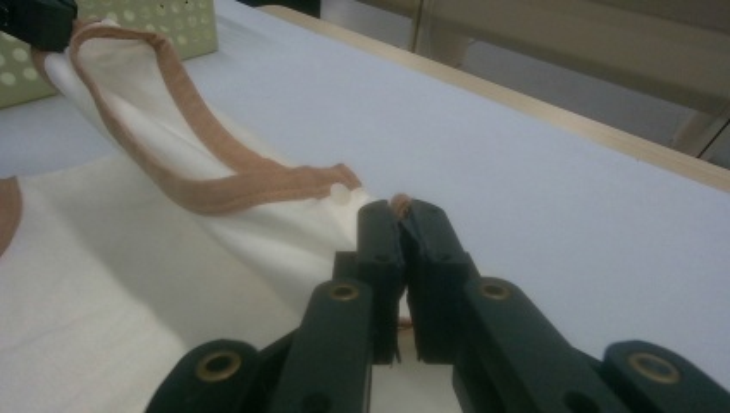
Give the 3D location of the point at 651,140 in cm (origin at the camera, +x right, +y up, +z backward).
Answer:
(136.8, 31.8, -177.1)

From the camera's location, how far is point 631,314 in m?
0.209

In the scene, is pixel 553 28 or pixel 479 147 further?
pixel 553 28

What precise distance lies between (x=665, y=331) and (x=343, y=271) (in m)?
0.214

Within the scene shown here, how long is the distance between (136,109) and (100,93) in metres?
0.018

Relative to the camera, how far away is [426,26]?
5.585 feet

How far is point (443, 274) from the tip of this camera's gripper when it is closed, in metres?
0.038

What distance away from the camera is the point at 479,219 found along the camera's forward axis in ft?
0.840

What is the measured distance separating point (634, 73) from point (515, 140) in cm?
137.2

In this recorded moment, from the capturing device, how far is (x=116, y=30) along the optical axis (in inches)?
6.86

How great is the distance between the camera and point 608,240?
252mm

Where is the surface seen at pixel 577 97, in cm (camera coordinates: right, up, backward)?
(117.8, 60.7, -205.8)

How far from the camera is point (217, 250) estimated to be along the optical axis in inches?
8.48

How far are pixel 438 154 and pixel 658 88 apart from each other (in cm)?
145.6

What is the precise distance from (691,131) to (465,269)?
193.5 cm

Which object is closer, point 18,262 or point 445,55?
point 18,262

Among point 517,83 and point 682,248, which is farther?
point 517,83

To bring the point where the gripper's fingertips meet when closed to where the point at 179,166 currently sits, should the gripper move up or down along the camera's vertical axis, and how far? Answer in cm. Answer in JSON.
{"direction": "up", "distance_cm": 2.3}

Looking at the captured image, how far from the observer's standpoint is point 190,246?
0.708 feet

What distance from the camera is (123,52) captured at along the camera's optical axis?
176 mm

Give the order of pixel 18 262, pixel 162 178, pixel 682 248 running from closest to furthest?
1. pixel 162 178
2. pixel 18 262
3. pixel 682 248

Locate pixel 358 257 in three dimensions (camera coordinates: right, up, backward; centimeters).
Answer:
(-0.1, -1.1, -7.9)

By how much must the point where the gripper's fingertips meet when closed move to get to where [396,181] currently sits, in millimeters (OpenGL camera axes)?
(15, 25, -167)

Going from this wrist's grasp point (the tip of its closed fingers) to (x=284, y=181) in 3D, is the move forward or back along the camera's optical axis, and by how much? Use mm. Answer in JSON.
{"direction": "forward", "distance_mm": 23}

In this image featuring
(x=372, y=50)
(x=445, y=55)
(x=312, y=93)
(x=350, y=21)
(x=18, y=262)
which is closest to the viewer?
(x=18, y=262)

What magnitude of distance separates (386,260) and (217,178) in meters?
0.093

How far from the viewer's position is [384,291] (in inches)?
3.04
